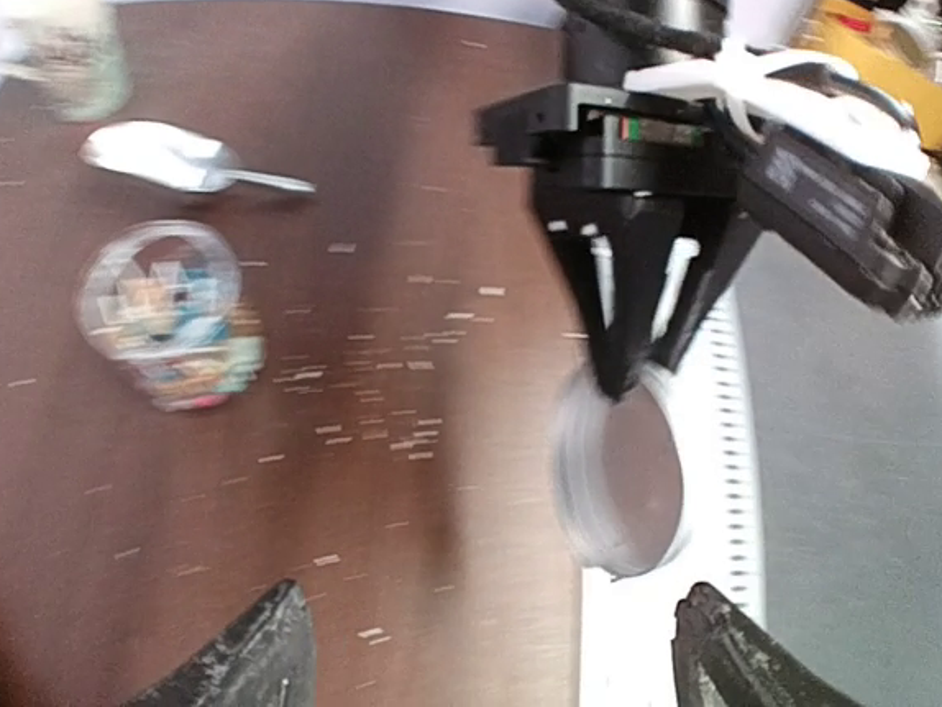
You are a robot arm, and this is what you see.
Looking at the wrist camera feed, what's the up/down separation between the small scoop and the gripper's pointing line? Up: 5.9 cm.
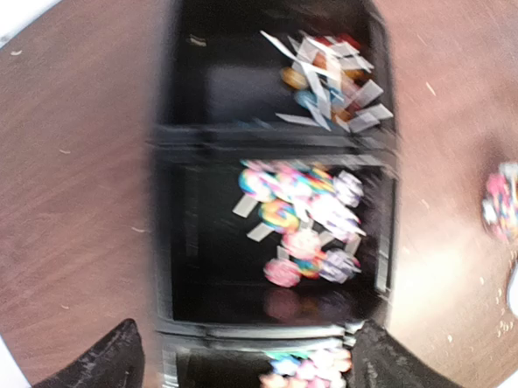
Looking at the wrist camera feed, what's the up/down separation between the black tray at (225, 91) and the gripper's pointing line? Up: 6.1 cm.
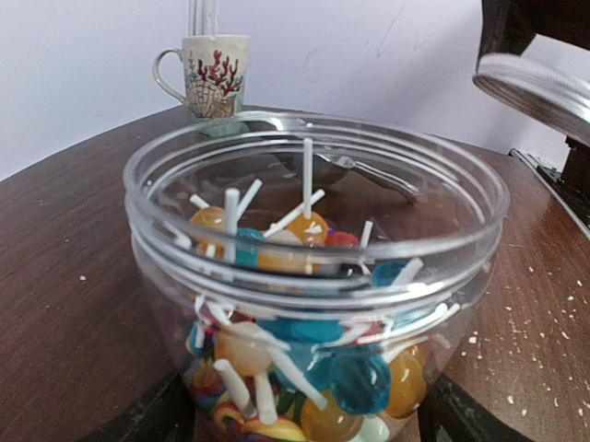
Looking at the wrist camera feed, what's the up/down separation between the metal lid and the gripper's pointing line? Up: 9.8 cm.
